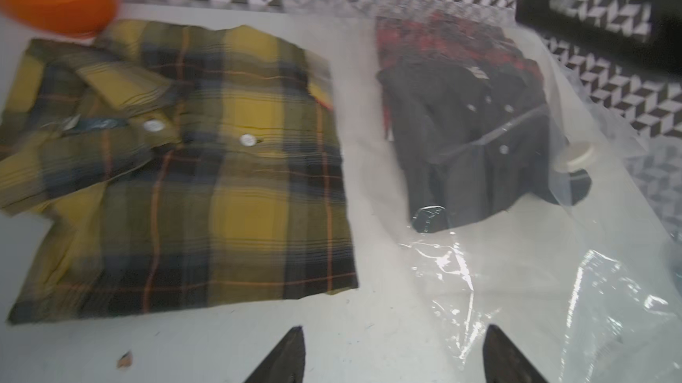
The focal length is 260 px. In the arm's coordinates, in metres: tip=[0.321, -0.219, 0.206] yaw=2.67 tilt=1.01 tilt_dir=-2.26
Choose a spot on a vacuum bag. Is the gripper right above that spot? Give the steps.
Vacuum bag: pixel (512, 297)
Where the gripper would land: (307, 328)
Gap right in the picture ≈ 0.251 m
Gap up in the picture ≈ 0.032 m
Picture right, in the arm's axes = (cos(yaw), sin(yaw)) = (cos(2.67), sin(2.67)) = (-0.891, 0.454)
Picture up, in the arm's axes = (-sin(yaw), cos(yaw)) = (-0.454, -0.891)
Move = gap right × picture right + gap up × picture up = 0.251 × (-0.891, 0.454) + 0.032 × (-0.454, -0.891) = (-0.238, 0.085) m
Goal = tip + move = (0.321, -0.219) + (-0.238, 0.085) = (0.083, -0.134) m
Length of the move = √((-0.238)² + 0.085²) = 0.253 m
Lined up (within 0.02 m)? 0.253 ≥ 0.02, so no
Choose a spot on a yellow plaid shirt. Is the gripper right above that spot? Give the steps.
Yellow plaid shirt: pixel (185, 174)
Where the gripper would land: (307, 328)
Gap right in the picture ≈ -0.132 m
Gap up in the picture ≈ 0.120 m
Picture right, in the arm's axes = (cos(yaw), sin(yaw)) = (cos(2.67), sin(2.67)) = (-0.891, 0.454)
Picture up, in the arm's axes = (-sin(yaw), cos(yaw)) = (-0.454, -0.891)
Move = gap right × picture right + gap up × picture up = -0.132 × (-0.891, 0.454) + 0.120 × (-0.454, -0.891) = (0.063, -0.167) m
Goal = tip + move = (0.321, -0.219) + (0.063, -0.167) = (0.384, -0.386) m
Length of the move = √(0.063² + (-0.167)²) = 0.178 m
Lined up (within 0.02 m)? 0.178 ≥ 0.02, so no
